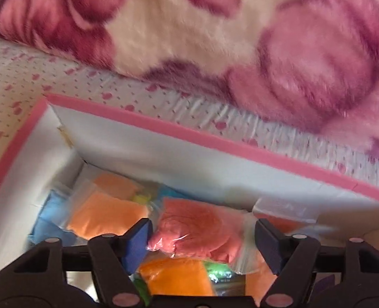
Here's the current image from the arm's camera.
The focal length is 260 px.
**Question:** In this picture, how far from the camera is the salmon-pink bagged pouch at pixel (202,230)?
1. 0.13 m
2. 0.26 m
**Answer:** 1

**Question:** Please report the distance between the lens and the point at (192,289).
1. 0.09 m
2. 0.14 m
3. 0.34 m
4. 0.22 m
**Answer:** 2

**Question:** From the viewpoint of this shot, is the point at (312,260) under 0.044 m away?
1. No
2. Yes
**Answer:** 1

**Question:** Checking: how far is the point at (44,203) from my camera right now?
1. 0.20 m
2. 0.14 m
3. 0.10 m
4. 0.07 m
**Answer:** 1

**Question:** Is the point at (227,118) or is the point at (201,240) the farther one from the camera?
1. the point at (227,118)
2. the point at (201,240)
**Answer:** 1

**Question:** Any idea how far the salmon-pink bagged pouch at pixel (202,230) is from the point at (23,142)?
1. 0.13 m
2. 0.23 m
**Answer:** 1

